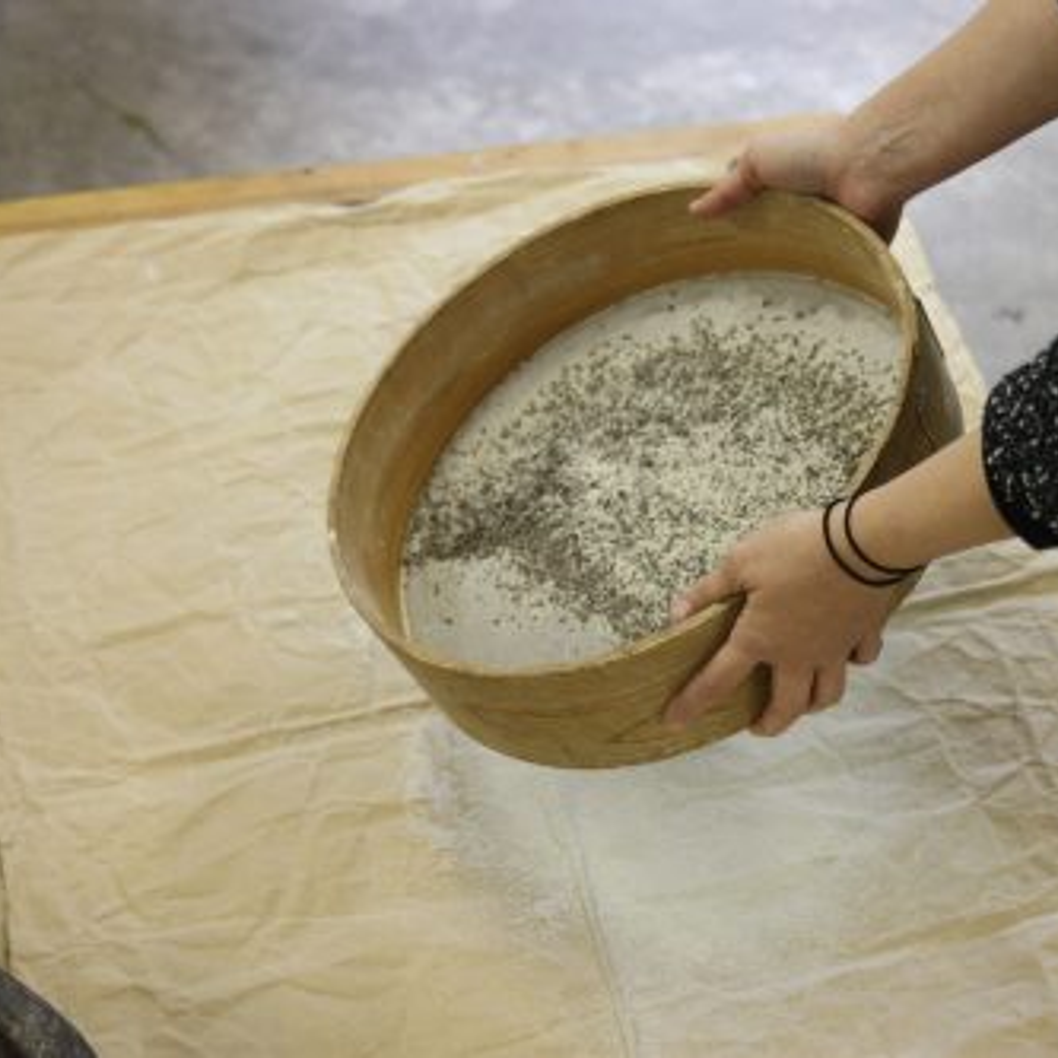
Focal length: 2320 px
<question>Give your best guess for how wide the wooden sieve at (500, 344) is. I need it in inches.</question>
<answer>approximately 15in</answer>
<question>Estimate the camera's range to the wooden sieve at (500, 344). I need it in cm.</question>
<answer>approximately 151cm</answer>
